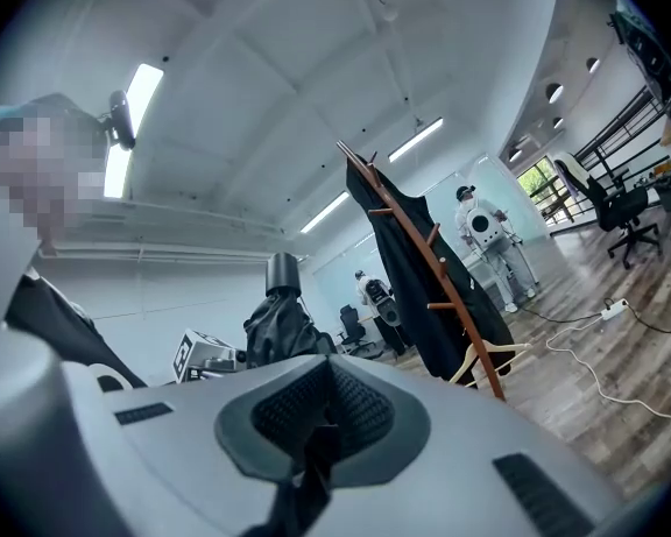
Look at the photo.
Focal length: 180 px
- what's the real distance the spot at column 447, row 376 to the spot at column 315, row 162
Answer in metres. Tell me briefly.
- 3.83m or so.
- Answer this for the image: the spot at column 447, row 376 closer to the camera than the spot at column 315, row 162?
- yes
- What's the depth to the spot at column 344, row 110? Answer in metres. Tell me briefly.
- Close to 2.46m.
